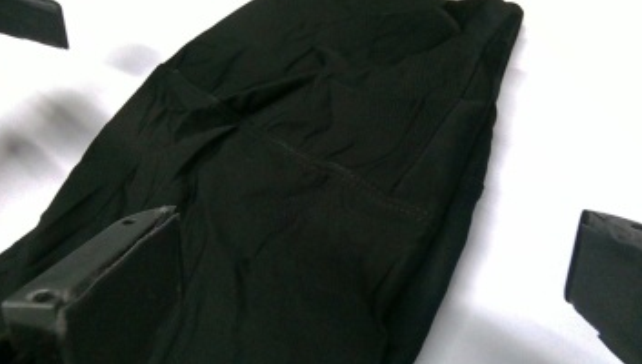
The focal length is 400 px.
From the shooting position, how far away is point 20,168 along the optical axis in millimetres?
257

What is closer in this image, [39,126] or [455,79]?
[455,79]

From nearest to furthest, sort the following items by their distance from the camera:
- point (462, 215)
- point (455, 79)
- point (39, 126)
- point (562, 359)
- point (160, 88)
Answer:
point (562, 359), point (462, 215), point (455, 79), point (160, 88), point (39, 126)

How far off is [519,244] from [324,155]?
0.08 meters

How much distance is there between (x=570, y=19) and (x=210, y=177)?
0.18m

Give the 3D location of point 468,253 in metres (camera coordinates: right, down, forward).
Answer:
(0.052, 0.025, 0.136)

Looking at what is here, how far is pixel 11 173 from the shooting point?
0.841ft

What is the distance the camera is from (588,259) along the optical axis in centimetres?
7.7

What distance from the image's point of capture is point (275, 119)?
0.19m

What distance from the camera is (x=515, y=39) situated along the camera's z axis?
0.576ft

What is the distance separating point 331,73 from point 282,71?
2.8cm

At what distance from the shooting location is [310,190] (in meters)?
0.16

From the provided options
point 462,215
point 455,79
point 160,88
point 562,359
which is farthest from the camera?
point 160,88

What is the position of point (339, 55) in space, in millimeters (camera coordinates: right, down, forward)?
(9, -63, 199)

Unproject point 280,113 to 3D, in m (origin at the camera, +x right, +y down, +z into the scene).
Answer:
(-0.019, -0.032, 0.190)

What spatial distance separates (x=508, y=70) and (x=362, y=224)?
3.86 inches

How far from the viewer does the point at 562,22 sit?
177 mm

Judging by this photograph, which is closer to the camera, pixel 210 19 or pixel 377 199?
pixel 377 199

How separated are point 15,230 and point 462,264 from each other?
23.8cm

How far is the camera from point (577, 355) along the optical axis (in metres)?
0.11

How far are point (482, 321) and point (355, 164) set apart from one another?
0.239ft

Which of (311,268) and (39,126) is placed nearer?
(311,268)

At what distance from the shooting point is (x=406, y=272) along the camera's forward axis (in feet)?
0.42
